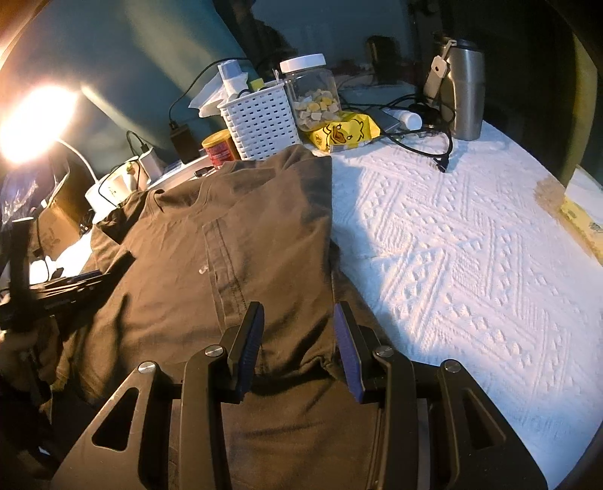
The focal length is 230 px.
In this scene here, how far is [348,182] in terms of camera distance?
0.847 feet

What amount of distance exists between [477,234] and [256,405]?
0.226 metres

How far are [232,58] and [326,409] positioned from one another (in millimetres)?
426

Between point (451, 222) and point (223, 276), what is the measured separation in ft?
0.713

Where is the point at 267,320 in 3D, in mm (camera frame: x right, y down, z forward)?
(-22, 53, 161)

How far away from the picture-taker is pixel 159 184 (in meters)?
0.372

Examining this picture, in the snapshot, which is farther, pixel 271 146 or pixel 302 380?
pixel 271 146

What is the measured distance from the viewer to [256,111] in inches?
11.00

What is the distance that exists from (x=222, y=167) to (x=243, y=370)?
30.2 cm

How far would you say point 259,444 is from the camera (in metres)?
0.106

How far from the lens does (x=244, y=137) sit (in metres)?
0.306

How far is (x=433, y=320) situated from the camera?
0.135m

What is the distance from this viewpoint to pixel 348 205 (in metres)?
0.232

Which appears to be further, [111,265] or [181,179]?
[181,179]

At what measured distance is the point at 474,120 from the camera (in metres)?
0.237

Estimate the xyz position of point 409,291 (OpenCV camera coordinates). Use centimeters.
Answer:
(8.2, 3.3, 15.6)

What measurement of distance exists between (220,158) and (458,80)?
38.9 centimetres

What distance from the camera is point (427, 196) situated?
212mm

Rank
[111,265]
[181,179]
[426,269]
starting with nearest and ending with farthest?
[426,269], [111,265], [181,179]

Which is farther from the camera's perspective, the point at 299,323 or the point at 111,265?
the point at 111,265

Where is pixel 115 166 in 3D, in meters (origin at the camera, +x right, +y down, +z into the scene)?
(-0.435, -0.192, 0.402)

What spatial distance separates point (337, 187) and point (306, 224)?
0.086 m

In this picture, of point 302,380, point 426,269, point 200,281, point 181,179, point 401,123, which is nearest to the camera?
point 302,380
